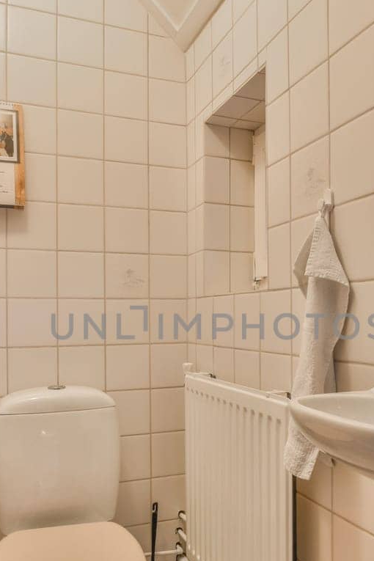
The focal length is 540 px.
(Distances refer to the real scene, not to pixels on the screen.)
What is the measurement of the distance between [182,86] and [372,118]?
3.79 feet

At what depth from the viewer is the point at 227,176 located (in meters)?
1.84

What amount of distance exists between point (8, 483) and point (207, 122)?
1279 millimetres

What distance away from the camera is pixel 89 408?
5.39 ft

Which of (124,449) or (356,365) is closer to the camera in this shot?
(356,365)

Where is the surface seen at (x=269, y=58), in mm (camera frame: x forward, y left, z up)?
(1423, -215, 564)

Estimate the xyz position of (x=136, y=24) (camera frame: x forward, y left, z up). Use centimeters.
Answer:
(199, 17, 89)

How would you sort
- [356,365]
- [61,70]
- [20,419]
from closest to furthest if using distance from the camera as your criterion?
1. [356,365]
2. [20,419]
3. [61,70]

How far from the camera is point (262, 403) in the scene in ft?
4.01

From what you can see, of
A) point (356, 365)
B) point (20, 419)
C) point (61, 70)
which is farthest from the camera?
point (61, 70)

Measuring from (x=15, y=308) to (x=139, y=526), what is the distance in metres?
0.86

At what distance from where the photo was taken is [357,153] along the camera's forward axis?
1052 mm

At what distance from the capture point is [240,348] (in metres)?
1.53

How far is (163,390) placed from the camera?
1892mm

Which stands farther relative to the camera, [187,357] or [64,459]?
[187,357]

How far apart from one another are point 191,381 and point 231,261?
43 cm

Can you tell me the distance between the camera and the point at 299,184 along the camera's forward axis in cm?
126

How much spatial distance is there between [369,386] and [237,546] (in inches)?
25.2

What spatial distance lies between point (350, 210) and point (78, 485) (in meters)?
1.12

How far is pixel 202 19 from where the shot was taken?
185 centimetres

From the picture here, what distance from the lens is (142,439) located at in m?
1.85

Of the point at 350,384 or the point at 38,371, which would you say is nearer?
the point at 350,384

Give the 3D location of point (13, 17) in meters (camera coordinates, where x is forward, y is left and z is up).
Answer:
(1.84, 0.55, 0.83)
